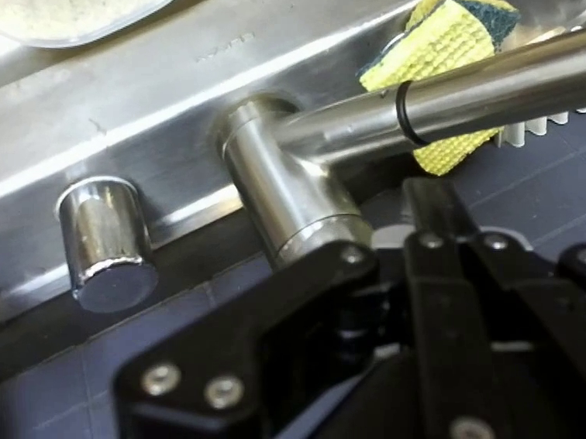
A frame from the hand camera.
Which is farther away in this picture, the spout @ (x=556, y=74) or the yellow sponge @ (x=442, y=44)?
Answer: The yellow sponge.
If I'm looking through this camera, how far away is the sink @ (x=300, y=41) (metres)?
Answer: 0.335 m.
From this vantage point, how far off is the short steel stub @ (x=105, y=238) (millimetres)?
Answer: 293 mm.
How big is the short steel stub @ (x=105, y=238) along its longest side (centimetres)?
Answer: 7.7 cm.
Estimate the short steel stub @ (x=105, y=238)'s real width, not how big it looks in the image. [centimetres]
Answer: 4.2 cm.
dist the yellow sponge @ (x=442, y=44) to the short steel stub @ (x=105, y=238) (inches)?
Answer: 8.1 in.
